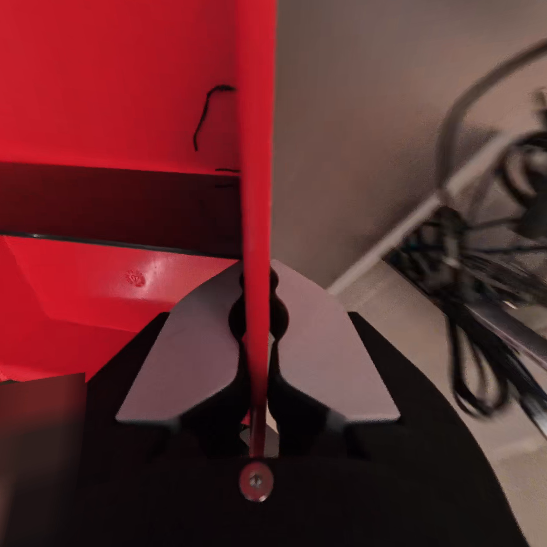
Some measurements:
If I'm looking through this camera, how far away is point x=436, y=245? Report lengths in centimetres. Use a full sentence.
The estimated depth of point x=436, y=245 from the camera is 31.4 centimetres.

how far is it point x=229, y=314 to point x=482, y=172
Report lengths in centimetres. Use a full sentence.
Measured point to point, point x=229, y=314 and point x=482, y=172 are 30.0 centimetres apart.

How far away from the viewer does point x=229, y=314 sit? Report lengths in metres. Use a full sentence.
The depth of point x=229, y=314 is 0.095 metres.

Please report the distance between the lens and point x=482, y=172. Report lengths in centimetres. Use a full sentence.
Along the camera's viewing axis, point x=482, y=172 is 28.2 centimetres out.

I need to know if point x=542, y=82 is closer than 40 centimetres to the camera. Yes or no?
yes

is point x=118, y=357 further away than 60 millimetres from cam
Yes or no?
yes

